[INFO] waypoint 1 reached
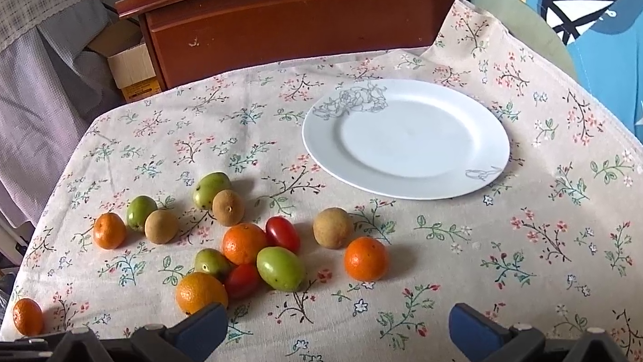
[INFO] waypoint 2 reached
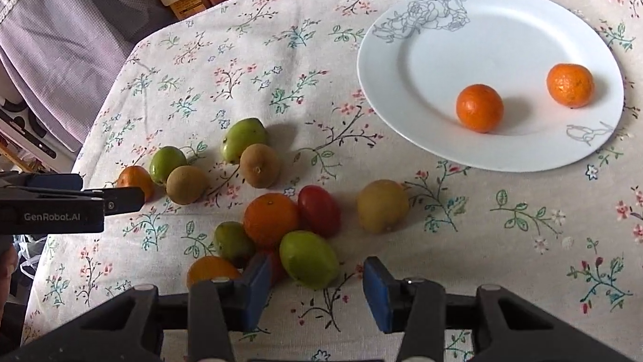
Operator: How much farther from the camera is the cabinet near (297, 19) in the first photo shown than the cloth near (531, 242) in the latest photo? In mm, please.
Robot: 231 millimeters
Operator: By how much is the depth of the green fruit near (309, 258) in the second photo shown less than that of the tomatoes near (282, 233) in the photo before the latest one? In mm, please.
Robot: 93 millimeters
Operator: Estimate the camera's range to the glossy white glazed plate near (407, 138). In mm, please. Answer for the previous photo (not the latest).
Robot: 328 millimeters
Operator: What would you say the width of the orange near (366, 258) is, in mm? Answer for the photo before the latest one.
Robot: 30 millimeters
